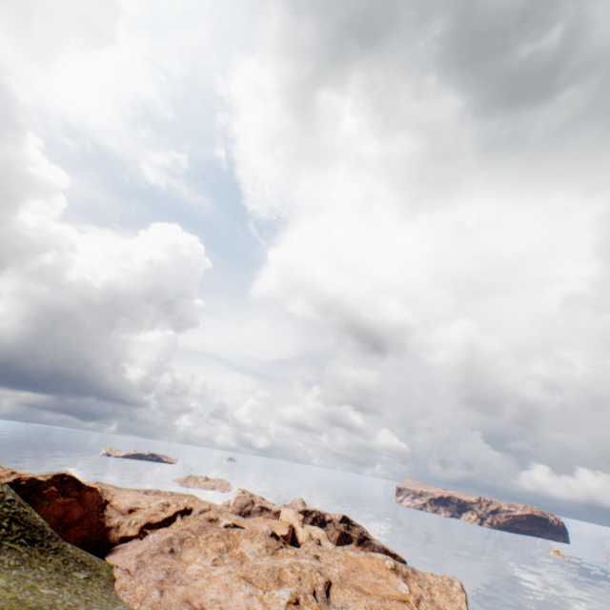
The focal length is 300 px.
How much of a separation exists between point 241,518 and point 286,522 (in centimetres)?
1093

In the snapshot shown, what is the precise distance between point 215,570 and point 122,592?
11623 mm

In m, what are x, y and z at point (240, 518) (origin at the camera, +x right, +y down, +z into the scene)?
(-16.29, 53.95, 77.25)

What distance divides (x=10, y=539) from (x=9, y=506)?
428 cm

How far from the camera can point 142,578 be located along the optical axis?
31062 mm

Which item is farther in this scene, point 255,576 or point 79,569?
point 255,576

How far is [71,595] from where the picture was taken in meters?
23.7

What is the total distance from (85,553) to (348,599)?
3038 centimetres

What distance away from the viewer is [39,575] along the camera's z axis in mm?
24469

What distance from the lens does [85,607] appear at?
22188mm

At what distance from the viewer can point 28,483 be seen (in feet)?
124

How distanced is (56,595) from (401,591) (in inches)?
1638

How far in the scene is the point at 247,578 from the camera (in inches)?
1518

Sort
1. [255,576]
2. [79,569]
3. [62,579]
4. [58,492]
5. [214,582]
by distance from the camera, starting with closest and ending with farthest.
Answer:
1. [62,579]
2. [79,569]
3. [214,582]
4. [255,576]
5. [58,492]

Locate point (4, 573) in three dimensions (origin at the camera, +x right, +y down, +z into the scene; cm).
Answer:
(-2189, 1953, 2220)

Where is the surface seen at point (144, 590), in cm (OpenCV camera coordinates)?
(-1492, 2653, 2834)

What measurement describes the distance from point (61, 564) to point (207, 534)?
26.3 metres

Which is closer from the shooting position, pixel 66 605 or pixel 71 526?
pixel 66 605

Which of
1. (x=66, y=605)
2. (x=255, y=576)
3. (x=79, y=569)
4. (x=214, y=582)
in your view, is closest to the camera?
(x=66, y=605)

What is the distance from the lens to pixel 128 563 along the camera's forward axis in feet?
113

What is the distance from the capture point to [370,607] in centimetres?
3344

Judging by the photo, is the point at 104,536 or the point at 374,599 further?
the point at 104,536

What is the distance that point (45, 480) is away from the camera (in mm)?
40500
